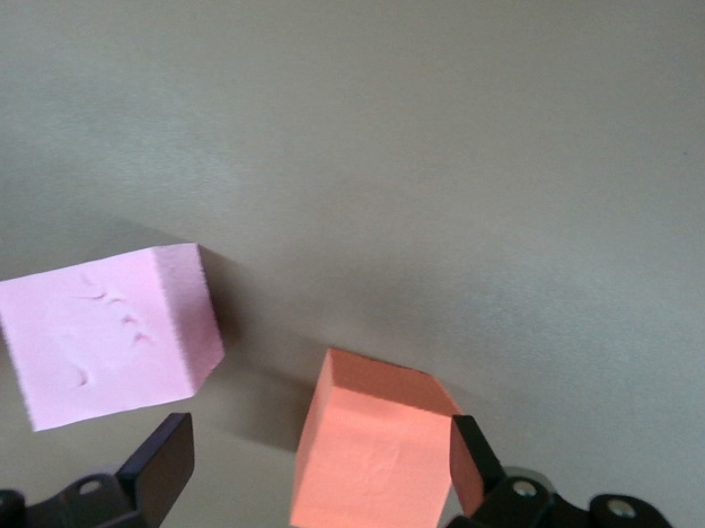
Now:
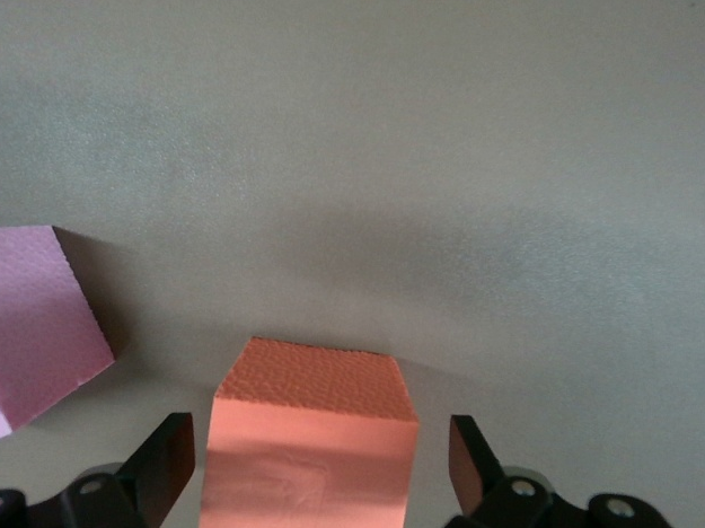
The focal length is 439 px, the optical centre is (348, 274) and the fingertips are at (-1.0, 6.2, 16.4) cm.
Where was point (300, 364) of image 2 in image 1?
[372, 371]
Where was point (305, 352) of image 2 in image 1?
[373, 363]
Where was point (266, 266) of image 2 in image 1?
[348, 297]
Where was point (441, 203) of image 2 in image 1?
[491, 268]
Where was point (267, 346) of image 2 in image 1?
[348, 357]
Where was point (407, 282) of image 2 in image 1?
[455, 323]
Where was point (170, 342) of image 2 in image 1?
[270, 345]
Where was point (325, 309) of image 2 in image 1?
[389, 335]
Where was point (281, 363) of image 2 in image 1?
[360, 369]
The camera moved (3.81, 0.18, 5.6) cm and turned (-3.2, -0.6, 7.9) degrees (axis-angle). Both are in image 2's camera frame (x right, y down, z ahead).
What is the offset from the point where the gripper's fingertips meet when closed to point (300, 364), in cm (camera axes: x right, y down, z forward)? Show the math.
Match in image 1: (372, 371)
Lens distortion: small
With the camera's turn undone = (372, 371) rotated by (3.2, 0.6, -7.9) degrees = (388, 341)
Parallax in x = 388 − 300 = 88 px
Pixels from centre = 388 − 348 = 40 px
Depth = (focal length × move right − pixels from centre × move ahead) / parallax = (439 × 3.81 − 40 × 5.6) / 88 = (1672.59 − 224) / 88 = 1448.59 / 88 = 16.5 cm
Right of the camera = (x − centre x) × depth / focal length = (300 − 348) × 16.5 / 439 = -1.8 cm
Down from the camera = (y − centre y) × depth / focal length = (364 − 274) × 16.5 / 439 = 3.4 cm
Offset = (right, down, depth) − fingertips = (-1.8, 3.4, 16.5) − (-1.0, 6.2, 16.4) = (-0.8, -2.8, 0.1) cm
Would closing now pinch that exact spot? no
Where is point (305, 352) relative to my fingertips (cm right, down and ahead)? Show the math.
Match in image 1: (373, 363)
Lens distortion: small
With the camera's turn undone = (373, 363) rotated by (3.2, 0.6, -7.9) degrees = (388, 333)
Parallax in x = 388 − 305 = 83 px
Pixels from centre = 388 − 348 = 40 px
Depth = (focal length × move right − pixels from centre × move ahead) / parallax = (439 × 3.81 − 40 × 5.6) / 83 = (1672.59 − 224) / 83 = 1448.59 / 83 = 17.5 cm
Right of the camera = (x − centre x) × depth / focal length = (305 − 348) × 17.5 / 439 = -1.7 cm
Down from the camera = (y − centre y) × depth / focal length = (352 − 274) × 17.5 / 439 = 3.1 cm
Offset = (right, down, depth) − fingertips = (-1.7, 3.1, 17.5) − (-1.0, 6.2, 16.4) = (-0.7, -3.1, 1.1) cm
Would closing now pinch that exact spot? no
